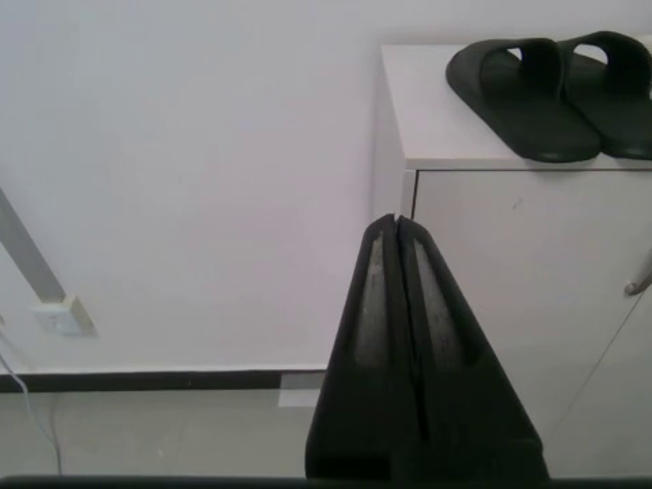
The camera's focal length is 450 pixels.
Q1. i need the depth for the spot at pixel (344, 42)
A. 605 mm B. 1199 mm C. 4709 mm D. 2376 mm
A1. A.

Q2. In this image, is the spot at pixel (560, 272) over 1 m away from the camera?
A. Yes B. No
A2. B.

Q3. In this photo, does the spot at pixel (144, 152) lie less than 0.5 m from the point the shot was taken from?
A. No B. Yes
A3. A.

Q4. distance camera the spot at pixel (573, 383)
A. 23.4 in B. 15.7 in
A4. A.

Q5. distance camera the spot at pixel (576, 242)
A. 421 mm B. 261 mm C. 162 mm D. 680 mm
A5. A.

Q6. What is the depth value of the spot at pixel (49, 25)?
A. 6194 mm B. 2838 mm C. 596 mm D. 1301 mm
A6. C.

